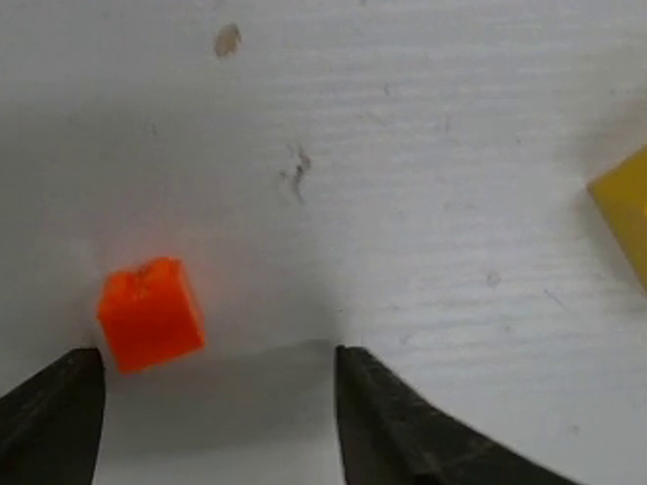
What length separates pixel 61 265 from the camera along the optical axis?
140 mm

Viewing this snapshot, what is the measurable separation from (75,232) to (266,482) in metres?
0.067

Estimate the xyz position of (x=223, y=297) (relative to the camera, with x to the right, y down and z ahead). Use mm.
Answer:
(-20, 11, 148)

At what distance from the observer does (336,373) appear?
0.150 metres

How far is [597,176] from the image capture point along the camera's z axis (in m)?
0.156

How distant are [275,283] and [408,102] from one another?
4.2 centimetres

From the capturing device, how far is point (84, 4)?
0.424ft

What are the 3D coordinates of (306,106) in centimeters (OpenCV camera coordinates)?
(-0.3, -2.5, 14.1)

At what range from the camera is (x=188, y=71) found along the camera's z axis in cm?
13.5

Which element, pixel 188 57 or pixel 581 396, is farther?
pixel 581 396

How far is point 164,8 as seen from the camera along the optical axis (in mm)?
132

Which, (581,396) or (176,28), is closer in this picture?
(176,28)

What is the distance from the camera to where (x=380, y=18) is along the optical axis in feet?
0.458

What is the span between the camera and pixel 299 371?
0.155m

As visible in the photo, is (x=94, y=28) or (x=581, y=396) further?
(x=581, y=396)

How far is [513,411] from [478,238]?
0.132 ft

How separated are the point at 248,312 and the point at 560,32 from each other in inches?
3.07

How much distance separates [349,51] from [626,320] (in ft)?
0.266

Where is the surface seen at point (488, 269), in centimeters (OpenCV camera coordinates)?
(3.2, 0.6, 15.6)

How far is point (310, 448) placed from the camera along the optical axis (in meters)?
0.160
